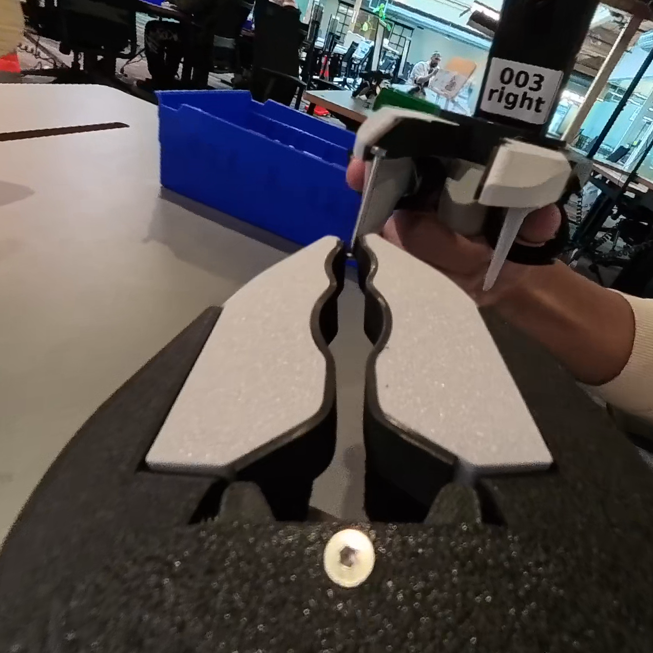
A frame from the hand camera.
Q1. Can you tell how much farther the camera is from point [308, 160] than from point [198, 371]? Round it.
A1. About 31 centimetres

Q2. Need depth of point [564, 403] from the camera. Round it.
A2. About 7 centimetres

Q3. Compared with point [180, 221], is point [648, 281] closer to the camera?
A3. No

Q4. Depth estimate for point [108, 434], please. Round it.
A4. About 7 centimetres

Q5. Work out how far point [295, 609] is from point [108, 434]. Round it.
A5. About 4 centimetres

